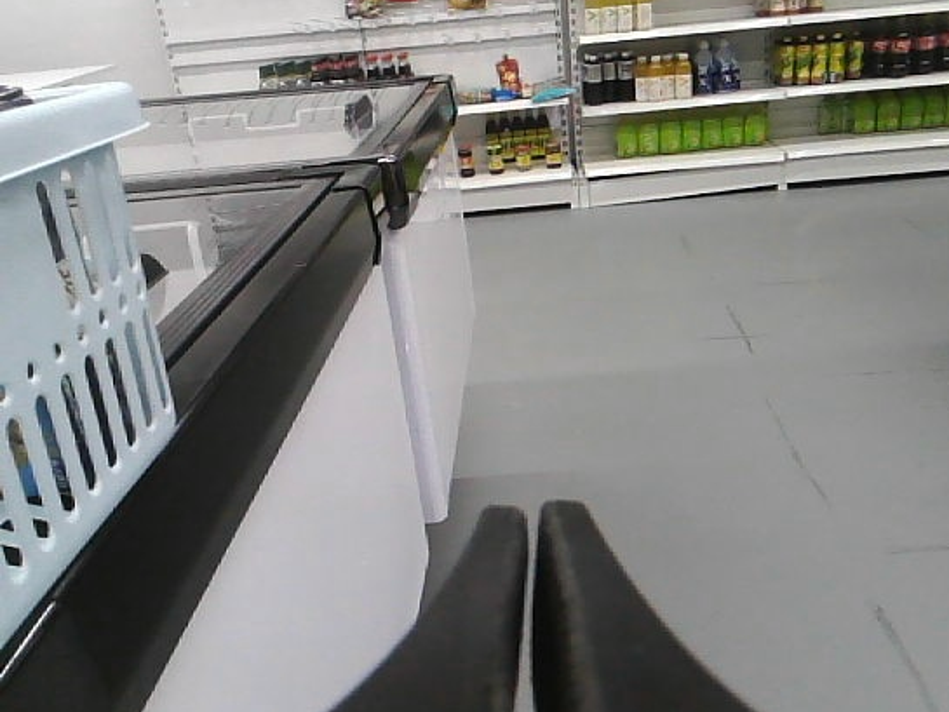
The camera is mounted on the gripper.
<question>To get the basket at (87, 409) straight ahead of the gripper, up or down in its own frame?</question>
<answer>Down</answer>
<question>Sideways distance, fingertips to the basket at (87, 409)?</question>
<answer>Left by 16.3cm</answer>
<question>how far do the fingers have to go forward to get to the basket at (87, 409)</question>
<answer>19.2cm</answer>
